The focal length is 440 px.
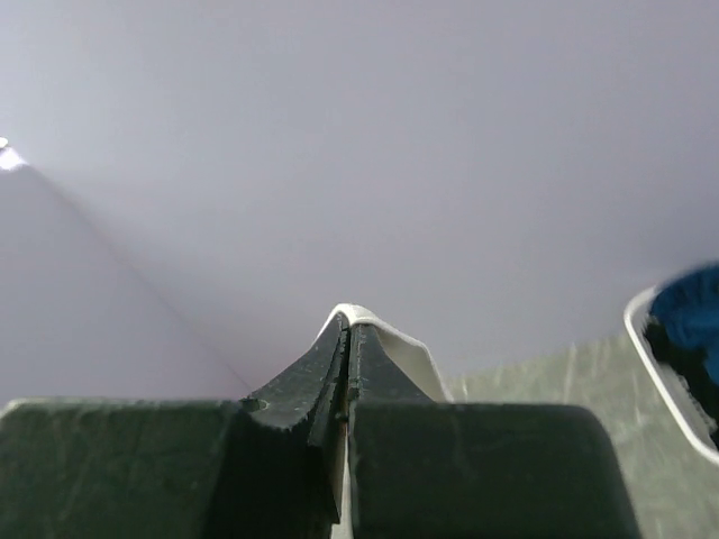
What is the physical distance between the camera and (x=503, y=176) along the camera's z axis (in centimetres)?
72.8

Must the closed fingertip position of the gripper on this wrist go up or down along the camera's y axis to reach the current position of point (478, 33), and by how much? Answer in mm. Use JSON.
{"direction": "up", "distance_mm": 350}

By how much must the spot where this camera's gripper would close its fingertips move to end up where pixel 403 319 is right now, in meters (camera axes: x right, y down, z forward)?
(0.081, 0.093, 0.800)

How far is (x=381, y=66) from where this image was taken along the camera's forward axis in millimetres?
674

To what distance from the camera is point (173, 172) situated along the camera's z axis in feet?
2.859

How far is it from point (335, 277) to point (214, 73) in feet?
1.444

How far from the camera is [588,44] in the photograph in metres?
0.597

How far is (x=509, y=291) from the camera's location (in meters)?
0.849

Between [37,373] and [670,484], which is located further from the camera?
[37,373]

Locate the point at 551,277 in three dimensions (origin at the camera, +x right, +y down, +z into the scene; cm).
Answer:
(33.6, 1.9, 81.2)

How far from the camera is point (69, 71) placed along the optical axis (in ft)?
2.616

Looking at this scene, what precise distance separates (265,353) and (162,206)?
432mm

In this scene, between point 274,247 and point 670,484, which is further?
point 274,247

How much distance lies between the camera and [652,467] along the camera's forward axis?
2.051ft

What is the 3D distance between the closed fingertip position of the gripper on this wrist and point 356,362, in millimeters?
51

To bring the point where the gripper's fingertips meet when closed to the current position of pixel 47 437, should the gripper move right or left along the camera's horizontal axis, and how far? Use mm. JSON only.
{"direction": "left", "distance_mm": 18}

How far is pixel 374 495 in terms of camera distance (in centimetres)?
3.0

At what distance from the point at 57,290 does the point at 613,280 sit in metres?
1.081

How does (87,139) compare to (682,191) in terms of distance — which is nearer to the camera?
(682,191)

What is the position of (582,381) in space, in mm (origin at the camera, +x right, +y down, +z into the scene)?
(389, 207, 798)

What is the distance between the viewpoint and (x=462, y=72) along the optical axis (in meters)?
0.653

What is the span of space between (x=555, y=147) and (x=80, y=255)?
3.204 ft

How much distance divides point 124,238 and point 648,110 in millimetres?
1045

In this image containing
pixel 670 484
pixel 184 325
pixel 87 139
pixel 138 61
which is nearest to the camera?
pixel 670 484

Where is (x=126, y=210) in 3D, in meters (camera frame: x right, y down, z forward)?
(-0.527, -0.124, 0.954)

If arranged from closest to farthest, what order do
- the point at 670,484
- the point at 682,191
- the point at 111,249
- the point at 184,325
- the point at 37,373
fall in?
the point at 670,484
the point at 682,191
the point at 37,373
the point at 111,249
the point at 184,325

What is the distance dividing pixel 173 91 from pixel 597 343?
0.911 m
